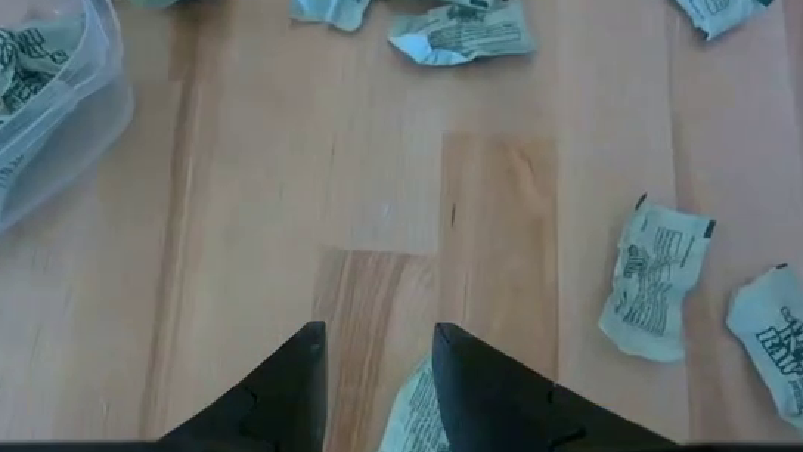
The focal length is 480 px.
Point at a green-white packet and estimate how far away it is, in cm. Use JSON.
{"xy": [666, 234], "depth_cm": 16.9}
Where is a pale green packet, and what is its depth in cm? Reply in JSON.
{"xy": [449, 36], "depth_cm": 18.1}
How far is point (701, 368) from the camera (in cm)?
16.2
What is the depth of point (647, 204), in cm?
17.2
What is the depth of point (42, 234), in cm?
17.8
